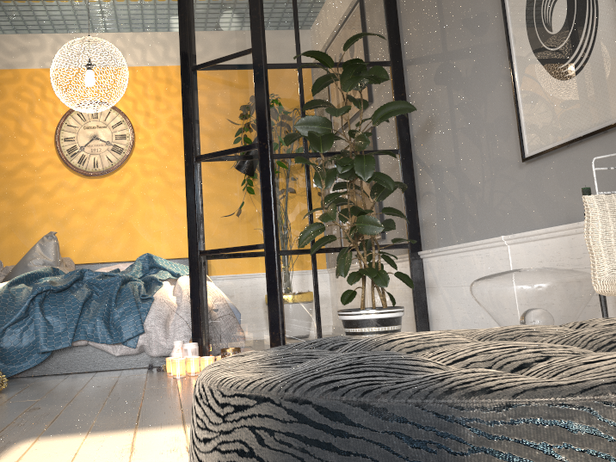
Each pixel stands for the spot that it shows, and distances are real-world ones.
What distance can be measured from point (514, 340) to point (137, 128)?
6509 millimetres

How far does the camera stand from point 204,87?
14.5 feet

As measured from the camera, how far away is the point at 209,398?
2.45ft

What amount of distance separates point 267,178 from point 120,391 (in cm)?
131

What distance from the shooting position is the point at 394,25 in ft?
15.7

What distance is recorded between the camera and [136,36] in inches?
281

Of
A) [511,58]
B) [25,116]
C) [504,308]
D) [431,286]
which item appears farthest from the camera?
[25,116]

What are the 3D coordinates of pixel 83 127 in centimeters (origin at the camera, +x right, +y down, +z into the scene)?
(-210, -95, 694)

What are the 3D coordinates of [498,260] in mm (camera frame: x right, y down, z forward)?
(889, 131, 3657)

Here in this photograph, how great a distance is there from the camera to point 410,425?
1.88 ft

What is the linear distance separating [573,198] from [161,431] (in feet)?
5.68

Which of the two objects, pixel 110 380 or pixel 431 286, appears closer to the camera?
pixel 110 380

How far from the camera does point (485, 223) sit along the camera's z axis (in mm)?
3766

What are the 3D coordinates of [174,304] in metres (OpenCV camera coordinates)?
(-0.85, 0.46, 4.85)

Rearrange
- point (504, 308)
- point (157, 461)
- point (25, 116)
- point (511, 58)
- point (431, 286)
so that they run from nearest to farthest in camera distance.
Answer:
point (157, 461)
point (504, 308)
point (511, 58)
point (431, 286)
point (25, 116)

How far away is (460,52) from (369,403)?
3532mm

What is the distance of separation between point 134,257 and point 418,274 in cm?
322

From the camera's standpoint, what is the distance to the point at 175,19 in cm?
689

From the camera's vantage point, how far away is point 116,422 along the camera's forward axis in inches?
108

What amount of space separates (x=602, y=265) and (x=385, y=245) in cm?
241

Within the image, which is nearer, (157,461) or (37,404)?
(157,461)

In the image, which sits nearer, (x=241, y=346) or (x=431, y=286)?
(x=241, y=346)

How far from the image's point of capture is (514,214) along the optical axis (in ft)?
11.4
